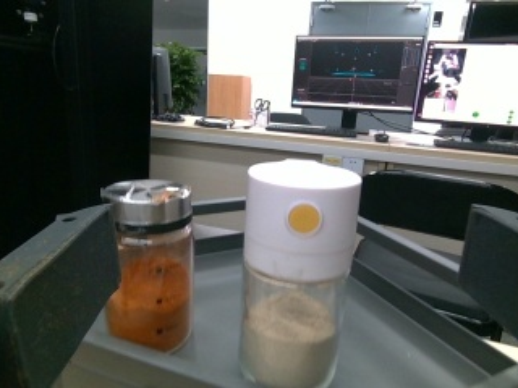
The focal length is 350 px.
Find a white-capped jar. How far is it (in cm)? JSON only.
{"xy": [303, 191], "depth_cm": 17.8}
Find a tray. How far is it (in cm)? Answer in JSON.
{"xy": [407, 348], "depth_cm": 28.0}
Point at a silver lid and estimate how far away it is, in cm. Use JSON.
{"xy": [151, 201], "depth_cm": 22.0}
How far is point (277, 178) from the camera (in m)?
0.190
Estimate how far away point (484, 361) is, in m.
0.259
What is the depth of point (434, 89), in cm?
160.1
